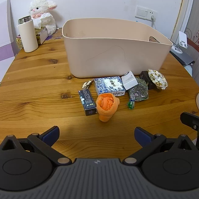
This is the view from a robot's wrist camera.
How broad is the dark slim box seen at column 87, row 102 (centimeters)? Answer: 2.4 centimeters
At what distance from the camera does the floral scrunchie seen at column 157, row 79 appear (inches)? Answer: 9.7 inches
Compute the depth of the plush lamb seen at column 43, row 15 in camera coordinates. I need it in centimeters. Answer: 39.1 centimeters
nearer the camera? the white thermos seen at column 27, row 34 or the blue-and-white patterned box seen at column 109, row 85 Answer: the blue-and-white patterned box
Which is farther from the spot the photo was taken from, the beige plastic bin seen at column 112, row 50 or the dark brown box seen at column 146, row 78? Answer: the dark brown box
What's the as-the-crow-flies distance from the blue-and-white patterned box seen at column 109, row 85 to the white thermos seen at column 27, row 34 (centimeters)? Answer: 37.0 centimeters
